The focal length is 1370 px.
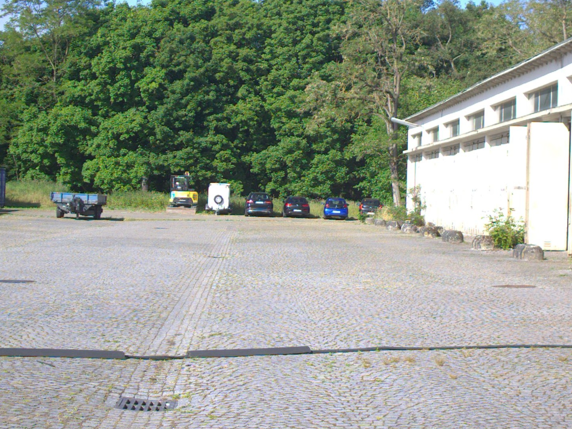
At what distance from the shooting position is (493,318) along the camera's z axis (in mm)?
17166

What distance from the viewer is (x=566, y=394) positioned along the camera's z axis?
10.8 meters

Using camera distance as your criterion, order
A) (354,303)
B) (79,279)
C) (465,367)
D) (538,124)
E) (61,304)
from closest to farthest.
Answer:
(465,367)
(61,304)
(354,303)
(79,279)
(538,124)

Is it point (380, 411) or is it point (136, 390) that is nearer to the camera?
point (380, 411)

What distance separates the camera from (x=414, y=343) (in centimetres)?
1435

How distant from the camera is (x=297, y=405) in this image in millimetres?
10300

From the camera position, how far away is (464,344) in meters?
14.3

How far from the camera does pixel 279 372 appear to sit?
12031 millimetres

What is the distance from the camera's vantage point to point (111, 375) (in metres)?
11.9

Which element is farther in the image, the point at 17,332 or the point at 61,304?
the point at 61,304

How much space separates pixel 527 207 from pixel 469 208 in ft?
51.2

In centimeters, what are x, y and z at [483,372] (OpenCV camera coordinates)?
(175, 138, 1208)

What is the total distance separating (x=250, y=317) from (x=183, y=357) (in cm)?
410

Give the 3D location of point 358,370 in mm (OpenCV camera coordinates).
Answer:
(652, 1383, 12242)

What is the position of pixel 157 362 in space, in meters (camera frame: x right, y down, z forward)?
(-1.21, 1.38, 12.81)

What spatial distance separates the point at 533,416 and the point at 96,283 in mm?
13685

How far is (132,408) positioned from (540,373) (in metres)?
3.68

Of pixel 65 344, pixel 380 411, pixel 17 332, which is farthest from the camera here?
pixel 17 332

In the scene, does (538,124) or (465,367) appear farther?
(538,124)

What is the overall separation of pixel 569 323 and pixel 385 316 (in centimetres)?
234

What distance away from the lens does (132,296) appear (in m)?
20.0

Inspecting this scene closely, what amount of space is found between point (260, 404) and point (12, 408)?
187cm

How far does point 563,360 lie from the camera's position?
42.3ft
